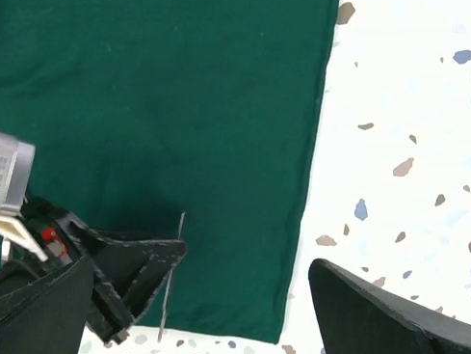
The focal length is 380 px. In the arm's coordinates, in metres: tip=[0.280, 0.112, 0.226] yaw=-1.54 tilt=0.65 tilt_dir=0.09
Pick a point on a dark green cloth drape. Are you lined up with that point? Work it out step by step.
Dark green cloth drape: pixel (163, 100)
Where the gripper would land if lowered straight down: (212, 190)
Offset right in the picture ≈ -0.045 m
Offset up in the picture ≈ 0.080 m
Picture right, in the arm's axes = (cos(yaw), sin(yaw)) = (cos(-1.54), sin(-1.54)) = (0.031, -1.000)
Picture up, in the arm's axes = (-sin(yaw), cos(yaw)) = (1.000, 0.031)
Move = offset right * picture right + offset up * picture up = -0.045 * (0.031, -1.000) + 0.080 * (1.000, 0.031) = (0.079, 0.047) m
Goal = tip + move = (0.280, 0.112) + (0.079, 0.047) = (0.359, 0.159) m
Distance to move = sqrt(0.079^2 + 0.047^2) = 0.092 m
Lined up (within 0.02 m)? 0.092 >= 0.02, so no
